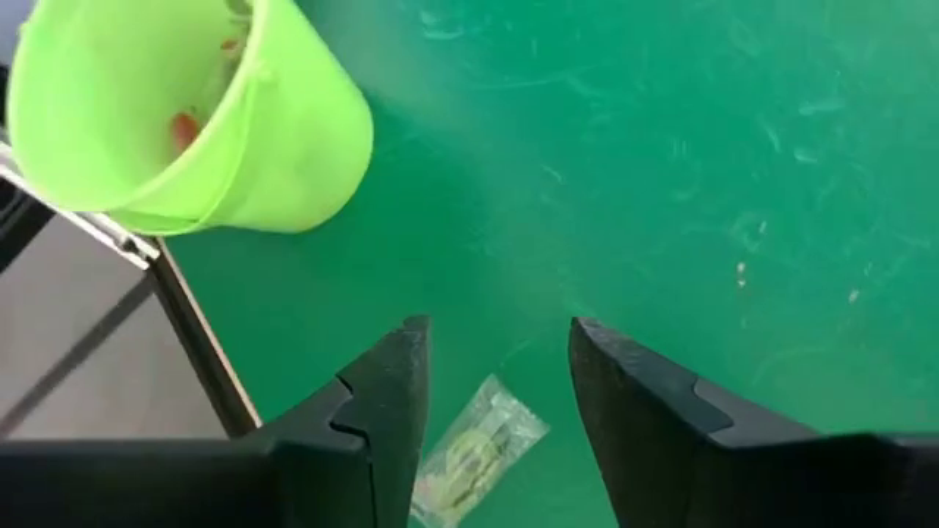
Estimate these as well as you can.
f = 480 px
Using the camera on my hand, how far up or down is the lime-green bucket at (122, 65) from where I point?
You need 66 millimeters up.
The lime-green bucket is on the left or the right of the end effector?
Going by the photo, left.
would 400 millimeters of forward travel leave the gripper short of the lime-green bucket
No.
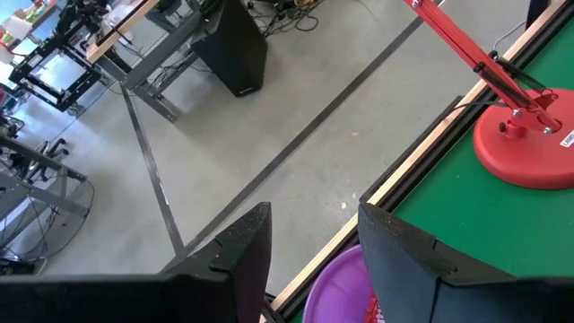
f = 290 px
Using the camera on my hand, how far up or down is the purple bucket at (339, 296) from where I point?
You need 187 millimeters down.
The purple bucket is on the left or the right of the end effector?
Going by the photo, right.
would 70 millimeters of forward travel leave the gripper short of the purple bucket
Yes.
